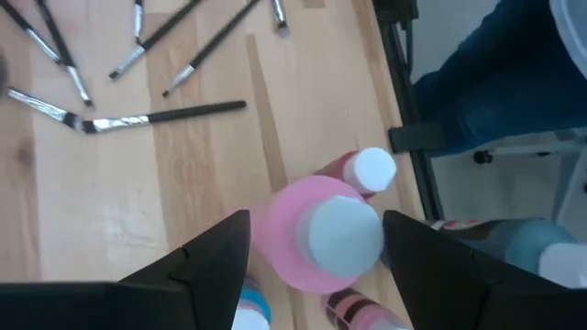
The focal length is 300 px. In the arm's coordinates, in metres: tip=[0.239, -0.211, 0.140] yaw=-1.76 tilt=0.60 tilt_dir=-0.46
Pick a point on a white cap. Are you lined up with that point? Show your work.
White cap: pixel (370, 170)
Where the gripper would land if lowered straight down: (322, 219)
Offset right in the picture ≈ 0.043 m
Offset up in the picture ≈ 0.033 m
Picture right, in the arm's axes = (cos(yaw), sin(yaw)) = (cos(-1.76), sin(-1.76)) = (-0.188, -0.982)
Picture up, in the arm's axes = (-sin(yaw), cos(yaw)) = (0.982, -0.188)
Move = offset right × picture right + offset up × picture up = 0.043 × (-0.188, -0.982) + 0.033 × (0.982, -0.188) = (0.024, -0.048) m
Target = tip + move = (0.239, -0.211) + (0.024, -0.048) = (0.263, -0.259) m
Distance to move = √(0.024² + (-0.048)²) = 0.054 m
Lined up (within 0.02 m)? 0.054 ≥ 0.02, so no
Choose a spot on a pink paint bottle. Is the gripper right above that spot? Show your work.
Pink paint bottle: pixel (355, 313)
Where the gripper would land if lowered straight down: (322, 219)
Offset right in the picture ≈ 0.047 m
Offset up in the picture ≈ -0.055 m
Picture right, in the arm's axes = (cos(yaw), sin(yaw)) = (cos(-1.76), sin(-1.76)) = (-0.188, -0.982)
Picture up, in the arm's axes = (-sin(yaw), cos(yaw)) = (0.982, -0.188)
Move = offset right × picture right + offset up × picture up = 0.047 × (-0.188, -0.982) + (-0.055) × (0.982, -0.188) = (-0.063, -0.036) m
Target = tip + move = (0.239, -0.211) + (-0.063, -0.036) = (0.176, -0.247) m
Distance to move = √((-0.063)² + (-0.036)²) = 0.073 m
Lined up (within 0.02 m)? 0.073 ≥ 0.02, so no
